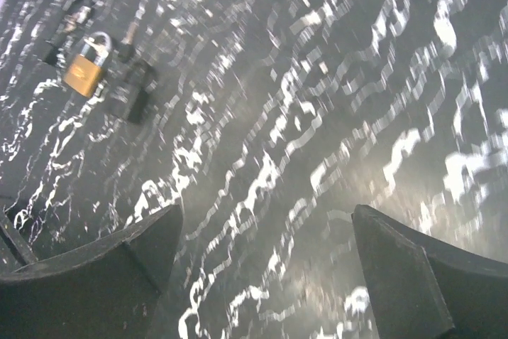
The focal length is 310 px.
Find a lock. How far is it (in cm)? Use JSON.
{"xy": [84, 75], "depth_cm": 46.5}
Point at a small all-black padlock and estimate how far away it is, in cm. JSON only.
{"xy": [128, 97], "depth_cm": 41.4}
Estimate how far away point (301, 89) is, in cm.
34.6
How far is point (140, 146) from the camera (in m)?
0.42
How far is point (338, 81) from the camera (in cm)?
33.1
